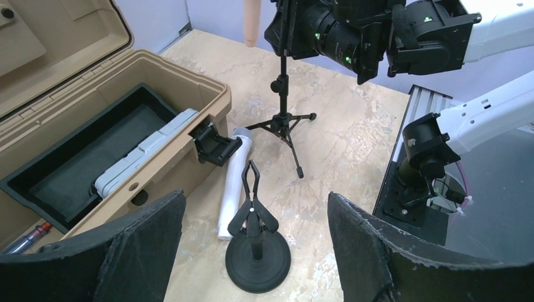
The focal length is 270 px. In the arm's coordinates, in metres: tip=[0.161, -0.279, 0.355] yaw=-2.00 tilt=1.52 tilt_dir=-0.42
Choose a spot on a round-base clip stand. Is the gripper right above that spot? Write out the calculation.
Round-base clip stand: pixel (258, 254)
Going straight down, the gripper lands: below the picture
Gap right in the picture ~ -0.017 m
Gap up in the picture ~ 0.068 m
Picture right, in the arm's axes = (cos(yaw), sin(yaw)) = (cos(-2.00), sin(-2.00)) = (-0.416, -0.909)
Picture up, in the arm's axes = (-sin(yaw), cos(yaw)) = (0.909, -0.416)
Move = gap right * picture right + gap up * picture up = -0.017 * (-0.416, -0.909) + 0.068 * (0.909, -0.416) = (0.069, -0.013) m
Target = tip + move = (0.161, -0.279) + (0.069, -0.013) = (0.230, -0.292) m
Distance to move = sqrt(0.069**2 + (-0.013)**2) = 0.070 m
Lined up (within 0.02 m)? 0.070 >= 0.02, so no
